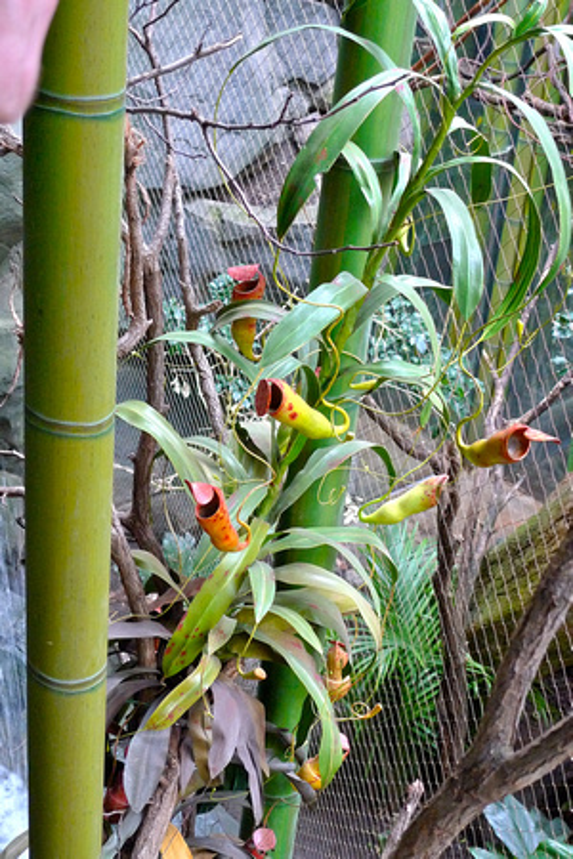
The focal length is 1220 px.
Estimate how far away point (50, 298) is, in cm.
114.6
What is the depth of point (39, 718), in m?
1.304
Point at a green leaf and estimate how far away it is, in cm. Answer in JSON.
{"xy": [528, 247], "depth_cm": 154.6}
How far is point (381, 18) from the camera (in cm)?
159.5
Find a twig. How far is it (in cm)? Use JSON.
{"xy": [193, 321], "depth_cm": 181.5}
